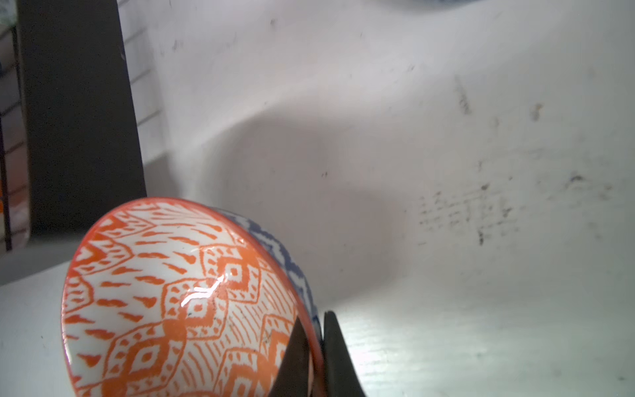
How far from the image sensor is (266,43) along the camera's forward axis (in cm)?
15.3

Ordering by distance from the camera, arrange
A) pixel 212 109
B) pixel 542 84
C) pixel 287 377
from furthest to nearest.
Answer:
1. pixel 212 109
2. pixel 542 84
3. pixel 287 377

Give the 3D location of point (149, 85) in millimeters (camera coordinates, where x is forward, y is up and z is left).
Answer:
(183, 85, 137)

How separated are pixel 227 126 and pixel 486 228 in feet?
0.55

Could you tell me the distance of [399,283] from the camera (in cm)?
12.3

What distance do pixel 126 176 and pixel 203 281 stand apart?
7.7cm

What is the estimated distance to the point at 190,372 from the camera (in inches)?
4.48

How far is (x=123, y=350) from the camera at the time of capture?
10.5 centimetres

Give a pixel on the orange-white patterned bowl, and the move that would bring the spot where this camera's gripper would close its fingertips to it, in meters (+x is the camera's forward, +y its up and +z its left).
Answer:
(179, 301), offset (0.026, -0.004, 0.073)

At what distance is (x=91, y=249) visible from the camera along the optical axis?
9.4 cm

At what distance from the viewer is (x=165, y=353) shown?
0.373 ft

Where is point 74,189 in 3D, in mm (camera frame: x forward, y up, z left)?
(111, 3, 120)

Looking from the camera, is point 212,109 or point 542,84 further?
point 212,109

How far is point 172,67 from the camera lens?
0.18 metres

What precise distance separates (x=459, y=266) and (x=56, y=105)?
219 millimetres

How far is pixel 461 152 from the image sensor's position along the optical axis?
0.385 feet

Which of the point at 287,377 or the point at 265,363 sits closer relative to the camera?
the point at 287,377
